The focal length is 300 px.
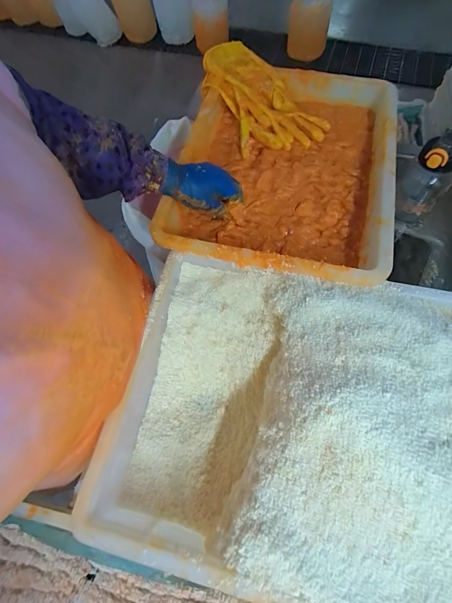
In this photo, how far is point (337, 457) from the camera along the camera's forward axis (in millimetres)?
352

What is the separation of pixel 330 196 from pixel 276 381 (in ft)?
1.310

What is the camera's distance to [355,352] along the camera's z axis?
15.60 inches

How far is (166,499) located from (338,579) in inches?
9.40

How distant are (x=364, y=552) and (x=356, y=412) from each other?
147 millimetres

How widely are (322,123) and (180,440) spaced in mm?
715

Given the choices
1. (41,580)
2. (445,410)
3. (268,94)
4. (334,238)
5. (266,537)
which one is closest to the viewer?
(266,537)

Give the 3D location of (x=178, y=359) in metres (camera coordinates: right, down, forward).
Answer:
(-0.081, 0.099, 0.513)

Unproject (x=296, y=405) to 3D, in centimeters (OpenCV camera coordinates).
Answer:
(8.9, 13.2, 38.3)

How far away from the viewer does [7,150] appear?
0.229 meters

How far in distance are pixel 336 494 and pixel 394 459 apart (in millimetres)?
75

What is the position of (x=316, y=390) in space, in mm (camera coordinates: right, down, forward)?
(112, 110, 377)

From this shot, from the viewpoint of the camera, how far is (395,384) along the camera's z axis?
14.90 inches

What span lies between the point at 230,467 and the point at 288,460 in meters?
0.130

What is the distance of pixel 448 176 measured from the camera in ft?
1.928

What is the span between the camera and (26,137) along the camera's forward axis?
251 millimetres

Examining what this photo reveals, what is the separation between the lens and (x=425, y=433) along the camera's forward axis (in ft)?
1.150

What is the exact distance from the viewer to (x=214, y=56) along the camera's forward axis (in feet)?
2.426

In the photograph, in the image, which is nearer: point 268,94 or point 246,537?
point 246,537

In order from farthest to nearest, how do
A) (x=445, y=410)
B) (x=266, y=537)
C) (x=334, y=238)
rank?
(x=334, y=238), (x=445, y=410), (x=266, y=537)

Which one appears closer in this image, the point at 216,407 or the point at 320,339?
the point at 320,339

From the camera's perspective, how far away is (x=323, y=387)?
1.228 ft
